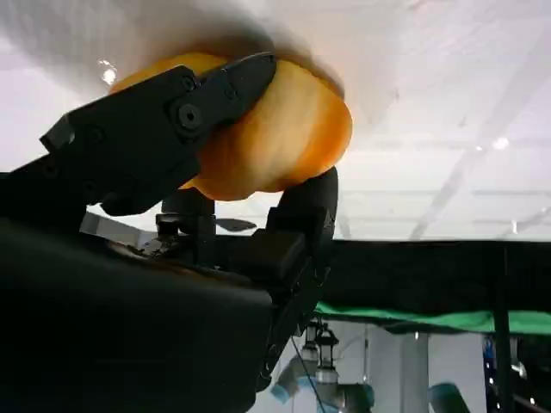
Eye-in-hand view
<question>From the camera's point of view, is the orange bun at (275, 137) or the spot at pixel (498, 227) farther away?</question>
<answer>The spot at pixel (498, 227).</answer>
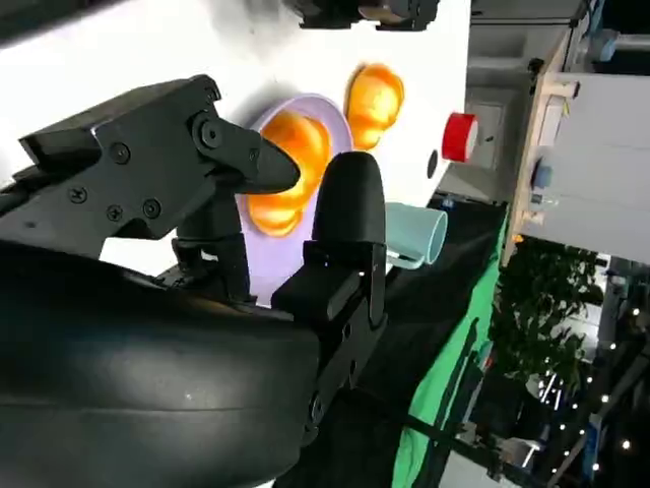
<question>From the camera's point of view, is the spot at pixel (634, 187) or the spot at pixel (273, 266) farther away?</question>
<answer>The spot at pixel (634, 187).</answer>
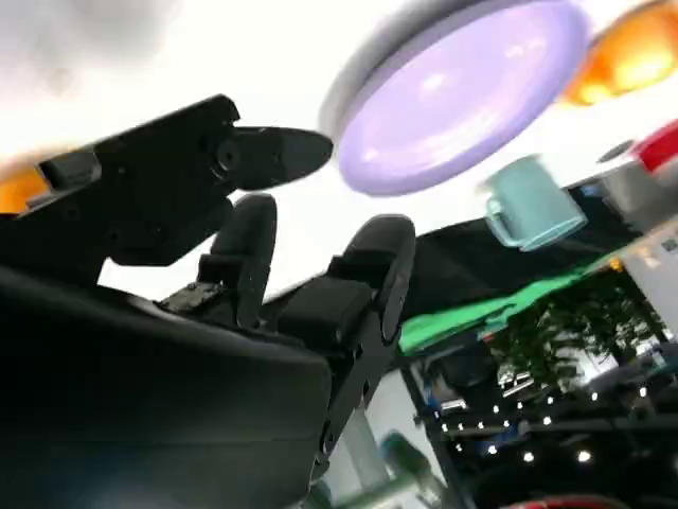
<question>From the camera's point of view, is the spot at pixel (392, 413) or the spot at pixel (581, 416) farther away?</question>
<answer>The spot at pixel (581, 416).</answer>
